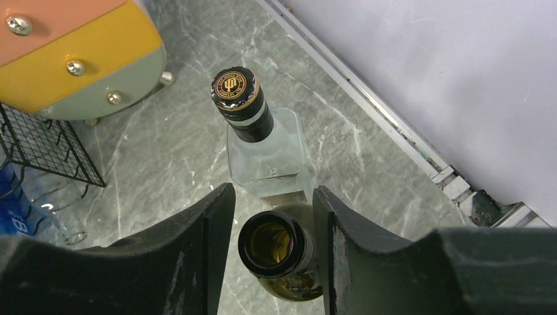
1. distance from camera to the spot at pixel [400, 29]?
354mm
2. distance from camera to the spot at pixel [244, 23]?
543mm
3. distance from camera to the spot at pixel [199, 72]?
522mm
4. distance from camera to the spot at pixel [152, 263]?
62mm
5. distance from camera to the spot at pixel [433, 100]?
386mm
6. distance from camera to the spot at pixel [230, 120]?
175mm
